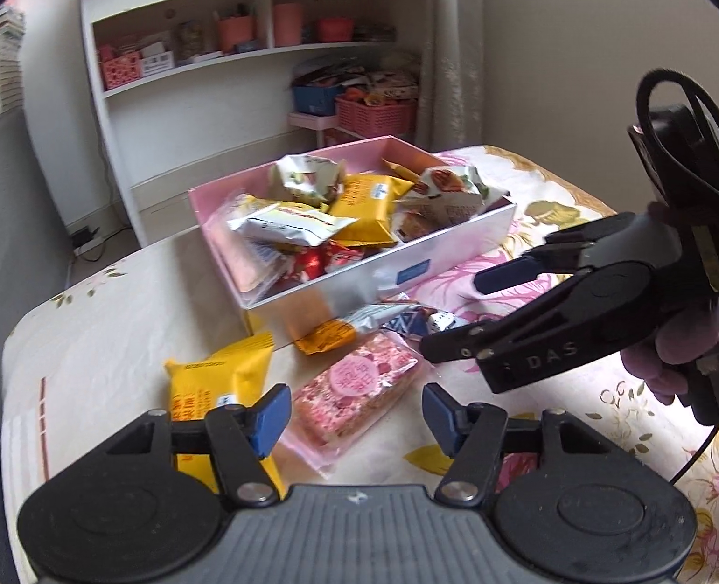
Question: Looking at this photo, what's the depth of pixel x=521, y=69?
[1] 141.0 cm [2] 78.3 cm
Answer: 2

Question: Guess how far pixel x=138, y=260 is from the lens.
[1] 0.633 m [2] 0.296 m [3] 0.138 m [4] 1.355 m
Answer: 2

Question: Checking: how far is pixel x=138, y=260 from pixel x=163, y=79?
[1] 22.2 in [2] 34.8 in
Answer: 2

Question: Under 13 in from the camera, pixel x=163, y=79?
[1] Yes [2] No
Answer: 2

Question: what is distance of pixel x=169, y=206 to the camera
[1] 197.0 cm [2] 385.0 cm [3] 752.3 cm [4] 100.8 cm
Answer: 4

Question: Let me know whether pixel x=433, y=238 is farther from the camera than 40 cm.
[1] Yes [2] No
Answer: 2

